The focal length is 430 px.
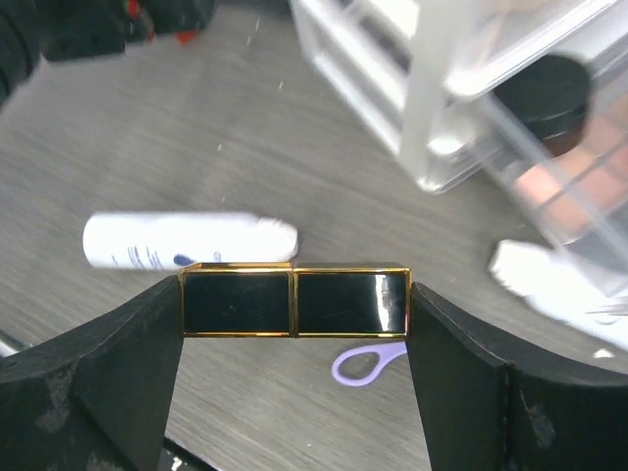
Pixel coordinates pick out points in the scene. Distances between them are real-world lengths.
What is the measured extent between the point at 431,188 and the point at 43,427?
28.9cm

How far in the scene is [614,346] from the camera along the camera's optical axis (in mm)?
279

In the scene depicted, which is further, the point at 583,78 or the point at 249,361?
the point at 249,361

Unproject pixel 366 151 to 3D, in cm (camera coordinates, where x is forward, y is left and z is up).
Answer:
(33.3, -4.1, 6.5)

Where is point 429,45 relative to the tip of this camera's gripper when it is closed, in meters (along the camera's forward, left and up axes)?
(0.034, -0.056, 0.101)

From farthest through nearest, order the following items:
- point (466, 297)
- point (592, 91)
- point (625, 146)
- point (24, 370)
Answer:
1. point (466, 297)
2. point (625, 146)
3. point (592, 91)
4. point (24, 370)

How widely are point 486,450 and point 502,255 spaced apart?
0.209 m

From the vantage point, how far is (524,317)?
0.291 m

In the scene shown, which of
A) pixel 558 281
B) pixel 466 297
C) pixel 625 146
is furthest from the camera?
pixel 466 297

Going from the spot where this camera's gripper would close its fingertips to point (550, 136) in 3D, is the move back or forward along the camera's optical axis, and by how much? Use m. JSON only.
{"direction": "forward", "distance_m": 0.058}

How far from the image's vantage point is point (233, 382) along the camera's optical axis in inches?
12.20

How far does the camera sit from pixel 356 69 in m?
0.278

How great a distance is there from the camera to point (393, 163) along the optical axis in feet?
1.076

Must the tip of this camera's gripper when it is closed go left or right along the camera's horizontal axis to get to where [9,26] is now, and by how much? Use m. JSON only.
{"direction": "left", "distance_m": 0.107}

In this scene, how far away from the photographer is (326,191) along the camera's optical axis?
33.1cm

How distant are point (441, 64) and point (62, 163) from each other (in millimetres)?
337

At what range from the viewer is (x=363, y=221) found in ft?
1.055

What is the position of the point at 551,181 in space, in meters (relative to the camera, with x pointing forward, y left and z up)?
(0.230, -0.128, 0.029)

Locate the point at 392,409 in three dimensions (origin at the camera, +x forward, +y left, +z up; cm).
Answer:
(29.1, -5.4, -12.0)

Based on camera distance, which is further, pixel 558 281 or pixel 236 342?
pixel 236 342

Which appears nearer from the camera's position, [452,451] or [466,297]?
[452,451]

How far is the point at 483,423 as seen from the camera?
8.4 centimetres

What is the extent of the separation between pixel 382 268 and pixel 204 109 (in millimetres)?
280

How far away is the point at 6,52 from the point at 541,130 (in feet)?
0.756

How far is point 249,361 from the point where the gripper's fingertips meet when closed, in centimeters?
18.3

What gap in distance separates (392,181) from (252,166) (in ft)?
0.369

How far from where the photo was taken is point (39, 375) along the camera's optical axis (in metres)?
0.065
